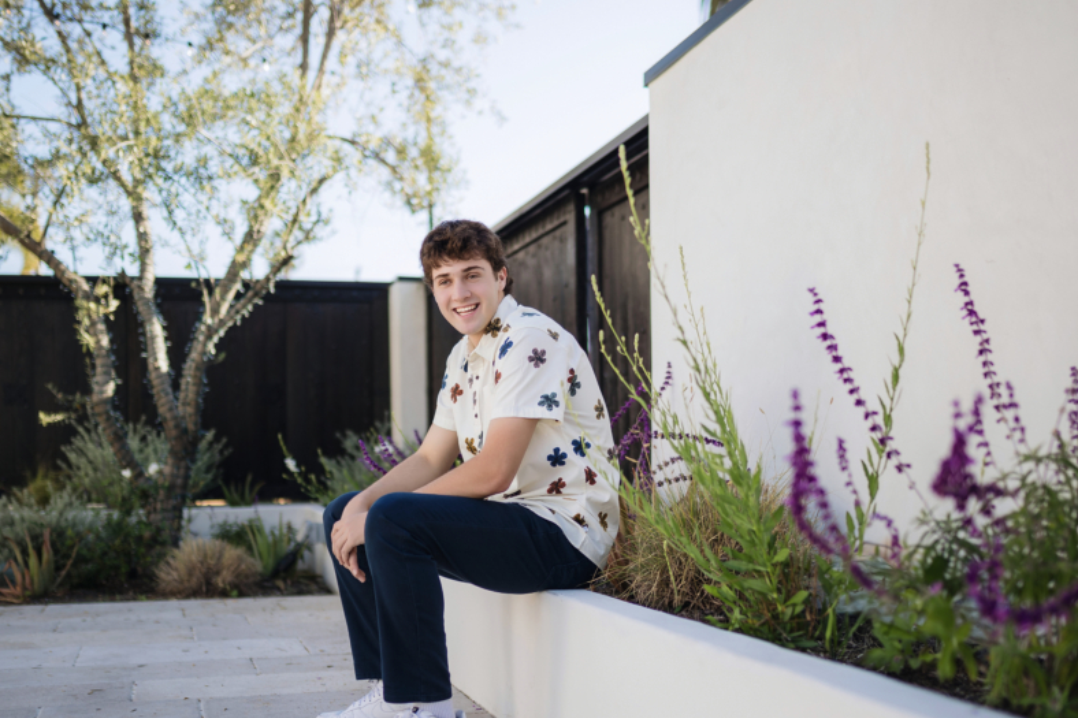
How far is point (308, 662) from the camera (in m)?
3.676
